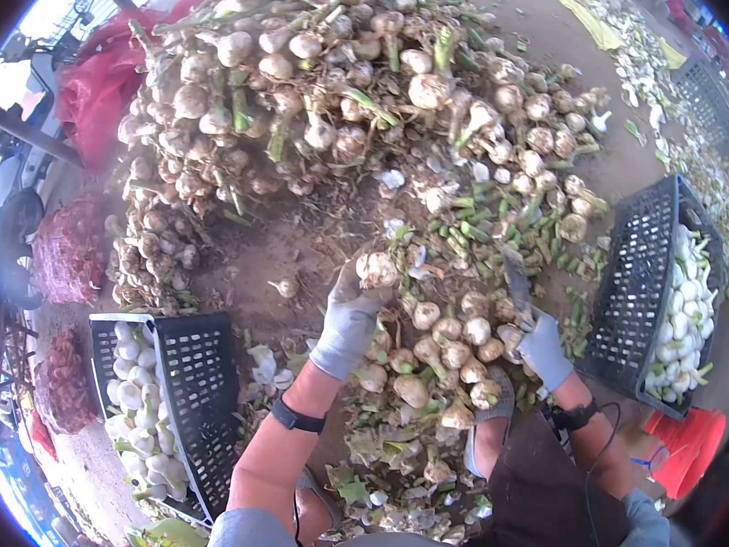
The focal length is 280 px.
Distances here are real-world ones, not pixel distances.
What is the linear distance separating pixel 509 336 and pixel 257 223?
0.519m

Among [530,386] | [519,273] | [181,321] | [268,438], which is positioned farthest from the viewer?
[530,386]

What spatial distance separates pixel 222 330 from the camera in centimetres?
53.4

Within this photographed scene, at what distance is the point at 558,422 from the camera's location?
0.297 m

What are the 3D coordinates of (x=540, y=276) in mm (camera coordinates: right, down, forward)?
(357, 8, 490)

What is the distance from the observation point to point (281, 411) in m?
0.311

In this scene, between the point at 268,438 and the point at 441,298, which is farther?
the point at 441,298

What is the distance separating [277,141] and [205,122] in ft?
0.419

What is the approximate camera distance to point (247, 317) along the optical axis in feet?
1.821

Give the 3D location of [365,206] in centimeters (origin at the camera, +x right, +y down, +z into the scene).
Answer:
(0.2, -13.0, 53.9)

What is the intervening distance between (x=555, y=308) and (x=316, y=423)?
0.504 meters

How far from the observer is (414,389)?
44.7 centimetres

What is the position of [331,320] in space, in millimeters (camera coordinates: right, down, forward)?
(-42, 59, 350)

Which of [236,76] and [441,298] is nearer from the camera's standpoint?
[236,76]

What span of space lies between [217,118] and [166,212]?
281 mm

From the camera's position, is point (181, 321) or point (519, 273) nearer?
point (519, 273)

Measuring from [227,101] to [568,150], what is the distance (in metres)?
0.642

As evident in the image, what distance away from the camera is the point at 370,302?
13.43 inches

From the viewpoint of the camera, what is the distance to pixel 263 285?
555 millimetres

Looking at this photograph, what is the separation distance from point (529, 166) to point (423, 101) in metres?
0.254

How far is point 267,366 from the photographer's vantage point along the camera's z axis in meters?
0.513

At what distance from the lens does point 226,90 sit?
1.101ft

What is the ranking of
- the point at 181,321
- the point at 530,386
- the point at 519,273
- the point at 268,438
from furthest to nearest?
the point at 530,386, the point at 181,321, the point at 519,273, the point at 268,438
